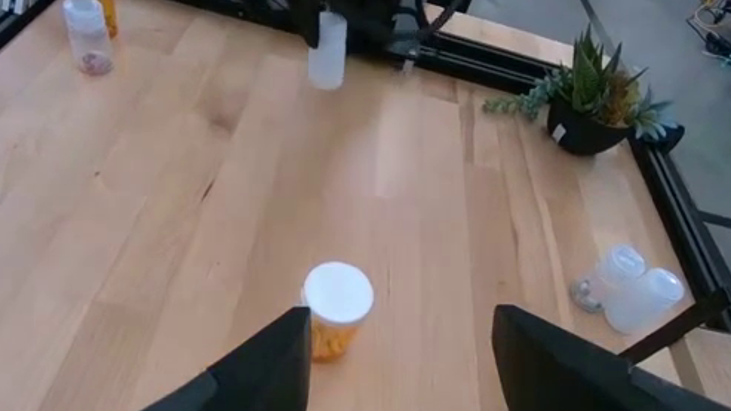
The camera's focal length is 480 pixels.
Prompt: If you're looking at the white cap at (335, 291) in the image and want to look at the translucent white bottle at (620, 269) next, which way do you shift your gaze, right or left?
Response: right

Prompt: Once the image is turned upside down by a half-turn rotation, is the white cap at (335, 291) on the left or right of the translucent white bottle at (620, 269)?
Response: right

